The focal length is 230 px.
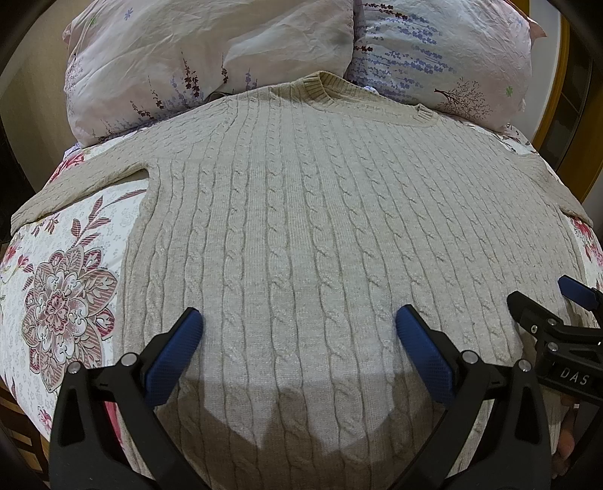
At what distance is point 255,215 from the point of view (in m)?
0.15

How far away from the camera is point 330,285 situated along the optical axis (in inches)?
5.03

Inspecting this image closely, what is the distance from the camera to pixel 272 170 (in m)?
0.18

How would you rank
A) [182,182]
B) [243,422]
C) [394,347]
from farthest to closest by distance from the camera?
1. [182,182]
2. [394,347]
3. [243,422]

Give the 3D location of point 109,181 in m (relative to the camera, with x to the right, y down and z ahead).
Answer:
(-0.220, -0.079, 0.187)

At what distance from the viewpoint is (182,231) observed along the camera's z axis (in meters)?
0.14

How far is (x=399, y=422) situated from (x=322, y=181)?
0.17 metres

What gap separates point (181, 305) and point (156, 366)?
5.3 centimetres

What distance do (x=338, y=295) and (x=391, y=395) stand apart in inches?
2.49

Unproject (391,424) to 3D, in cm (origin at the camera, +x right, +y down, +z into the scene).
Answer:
(4.5, 8.7, 8.6)

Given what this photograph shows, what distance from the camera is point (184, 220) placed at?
0.15m

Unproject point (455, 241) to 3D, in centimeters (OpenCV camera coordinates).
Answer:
(11.6, -0.7, 14.8)

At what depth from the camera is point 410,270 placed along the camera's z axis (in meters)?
0.13

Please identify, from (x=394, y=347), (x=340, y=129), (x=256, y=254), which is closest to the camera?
(x=394, y=347)

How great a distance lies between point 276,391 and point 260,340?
0.089ft

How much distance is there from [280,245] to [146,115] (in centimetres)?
32.4

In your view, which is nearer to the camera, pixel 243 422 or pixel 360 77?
pixel 243 422

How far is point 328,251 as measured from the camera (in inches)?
5.50

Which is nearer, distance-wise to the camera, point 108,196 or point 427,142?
point 108,196

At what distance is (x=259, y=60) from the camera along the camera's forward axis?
224 millimetres

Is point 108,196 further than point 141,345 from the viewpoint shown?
Yes

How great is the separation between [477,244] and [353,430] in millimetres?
159

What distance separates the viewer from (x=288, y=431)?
0.280 feet
